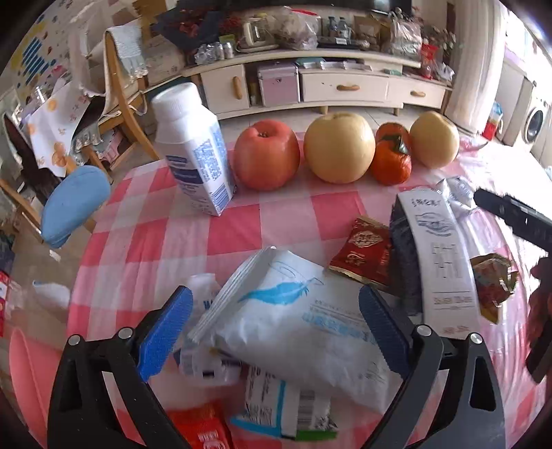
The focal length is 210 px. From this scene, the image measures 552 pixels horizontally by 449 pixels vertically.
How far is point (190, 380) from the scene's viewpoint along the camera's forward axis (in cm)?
10.6

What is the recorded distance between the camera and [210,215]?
22.6 cm

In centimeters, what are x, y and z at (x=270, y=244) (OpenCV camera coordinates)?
(-0.7, 1.5, 19.8)

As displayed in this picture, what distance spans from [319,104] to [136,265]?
49.42 inches

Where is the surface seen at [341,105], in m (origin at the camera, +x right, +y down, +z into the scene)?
(0.399, -0.760, 1.117)

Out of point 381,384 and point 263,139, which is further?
point 263,139

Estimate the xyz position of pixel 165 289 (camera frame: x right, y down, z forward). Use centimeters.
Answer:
(-10.9, 6.0, 17.9)

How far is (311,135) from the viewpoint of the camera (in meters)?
0.20

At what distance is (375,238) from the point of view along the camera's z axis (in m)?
0.16

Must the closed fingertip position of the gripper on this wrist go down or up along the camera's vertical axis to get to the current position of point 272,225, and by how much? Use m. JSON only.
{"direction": "up", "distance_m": 0.037}

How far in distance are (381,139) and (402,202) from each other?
0.10 meters

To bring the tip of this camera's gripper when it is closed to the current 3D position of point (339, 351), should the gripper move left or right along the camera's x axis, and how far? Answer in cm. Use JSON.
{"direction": "right", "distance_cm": 3.6}

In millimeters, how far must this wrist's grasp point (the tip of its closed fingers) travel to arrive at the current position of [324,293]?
34

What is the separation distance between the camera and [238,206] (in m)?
0.23

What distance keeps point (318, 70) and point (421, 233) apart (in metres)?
1.19

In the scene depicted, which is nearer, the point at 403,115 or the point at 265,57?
the point at 265,57

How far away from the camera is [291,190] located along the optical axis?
0.769 ft

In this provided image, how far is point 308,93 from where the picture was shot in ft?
3.38

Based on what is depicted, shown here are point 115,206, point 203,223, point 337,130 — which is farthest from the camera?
point 115,206

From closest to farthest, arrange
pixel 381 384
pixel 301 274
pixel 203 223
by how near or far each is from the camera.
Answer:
pixel 381 384 → pixel 301 274 → pixel 203 223

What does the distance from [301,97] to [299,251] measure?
1.18 m

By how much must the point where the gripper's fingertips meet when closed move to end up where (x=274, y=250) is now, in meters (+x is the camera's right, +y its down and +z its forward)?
(-0.002, -0.018, 0.029)

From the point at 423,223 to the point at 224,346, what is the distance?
161mm

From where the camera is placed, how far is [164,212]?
0.24 metres

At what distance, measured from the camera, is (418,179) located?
0.745ft

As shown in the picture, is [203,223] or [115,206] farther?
[115,206]

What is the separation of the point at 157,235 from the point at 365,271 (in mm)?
217
